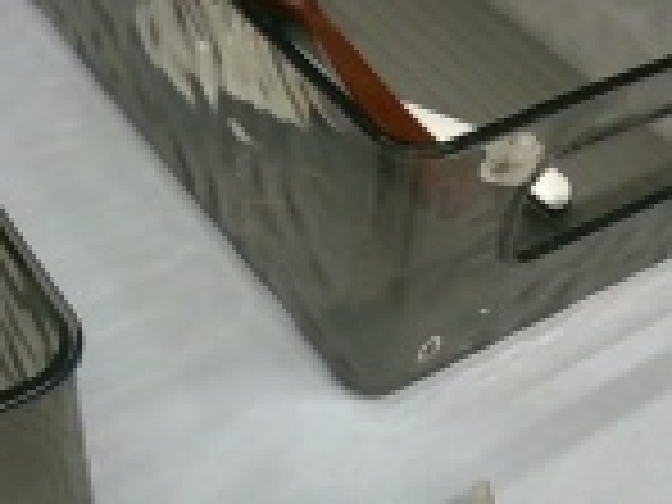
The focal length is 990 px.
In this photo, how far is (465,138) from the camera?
0.616ft

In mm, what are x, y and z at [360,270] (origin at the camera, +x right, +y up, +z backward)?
(5, -4, -212)

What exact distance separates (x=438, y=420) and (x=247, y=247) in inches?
2.66

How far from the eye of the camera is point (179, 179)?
0.286 m

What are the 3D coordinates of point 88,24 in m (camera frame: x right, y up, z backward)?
(-0.075, 0.068, -0.304)

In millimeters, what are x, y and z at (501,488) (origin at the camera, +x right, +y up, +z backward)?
(38, -54, -222)

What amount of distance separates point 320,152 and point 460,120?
12.0cm

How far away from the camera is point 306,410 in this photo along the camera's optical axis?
233 millimetres

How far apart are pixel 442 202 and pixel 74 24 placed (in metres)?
0.169

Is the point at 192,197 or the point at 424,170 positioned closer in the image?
the point at 424,170

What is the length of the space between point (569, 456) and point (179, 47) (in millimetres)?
139

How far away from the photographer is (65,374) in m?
0.140

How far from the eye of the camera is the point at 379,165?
19.0 cm

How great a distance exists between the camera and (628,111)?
215 millimetres

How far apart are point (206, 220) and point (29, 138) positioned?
0.062m

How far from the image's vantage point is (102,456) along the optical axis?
0.715 feet

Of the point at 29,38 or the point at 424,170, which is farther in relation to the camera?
the point at 29,38

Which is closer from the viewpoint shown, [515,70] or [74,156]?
[74,156]

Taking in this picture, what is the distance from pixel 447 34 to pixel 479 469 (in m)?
0.180

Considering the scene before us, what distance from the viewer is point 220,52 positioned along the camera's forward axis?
0.759 ft

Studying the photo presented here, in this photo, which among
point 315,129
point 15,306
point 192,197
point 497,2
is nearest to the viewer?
point 15,306

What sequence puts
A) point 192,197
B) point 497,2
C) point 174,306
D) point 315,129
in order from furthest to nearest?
point 497,2, point 192,197, point 174,306, point 315,129

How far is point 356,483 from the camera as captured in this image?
220 mm
